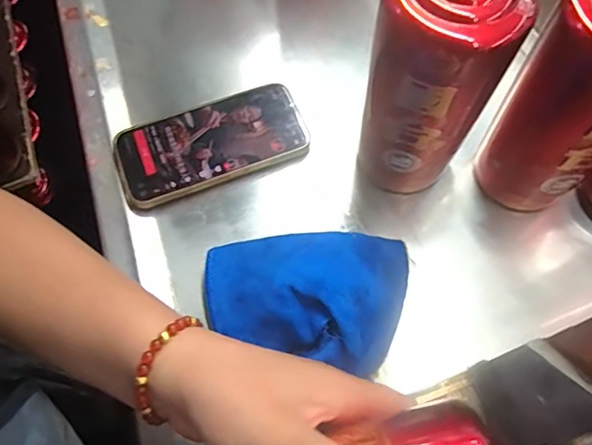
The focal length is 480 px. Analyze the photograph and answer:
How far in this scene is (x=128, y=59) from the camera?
1.496ft

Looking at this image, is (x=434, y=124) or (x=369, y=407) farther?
(x=434, y=124)

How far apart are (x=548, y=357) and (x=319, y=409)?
0.123 metres

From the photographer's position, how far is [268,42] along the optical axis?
1.575ft

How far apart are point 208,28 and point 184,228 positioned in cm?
20.8

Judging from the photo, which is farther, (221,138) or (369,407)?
(221,138)

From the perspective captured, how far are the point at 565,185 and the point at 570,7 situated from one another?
5.01 inches

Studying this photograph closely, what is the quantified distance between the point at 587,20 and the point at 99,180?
353 mm

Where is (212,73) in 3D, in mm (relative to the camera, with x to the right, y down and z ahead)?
(-83, -149, 483)

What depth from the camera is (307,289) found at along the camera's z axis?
30.1 cm

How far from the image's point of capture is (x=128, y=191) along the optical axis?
0.393 meters

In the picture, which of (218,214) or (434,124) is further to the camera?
(218,214)

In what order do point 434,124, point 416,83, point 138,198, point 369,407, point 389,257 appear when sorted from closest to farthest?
point 369,407 → point 416,83 → point 434,124 → point 389,257 → point 138,198

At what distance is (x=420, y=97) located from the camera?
28.8 centimetres

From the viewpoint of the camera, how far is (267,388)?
0.218 m

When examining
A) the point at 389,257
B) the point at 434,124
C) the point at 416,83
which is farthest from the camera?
the point at 389,257

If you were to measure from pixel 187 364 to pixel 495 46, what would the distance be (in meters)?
0.227

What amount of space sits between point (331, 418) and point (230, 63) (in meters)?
0.366

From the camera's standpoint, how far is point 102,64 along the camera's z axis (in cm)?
44.6

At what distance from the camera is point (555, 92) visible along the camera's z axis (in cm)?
30.0

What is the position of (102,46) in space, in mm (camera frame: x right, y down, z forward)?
(-184, -167, 460)

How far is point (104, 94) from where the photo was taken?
0.432 meters

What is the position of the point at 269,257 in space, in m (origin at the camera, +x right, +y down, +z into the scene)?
(-0.019, 0.025, 0.342)
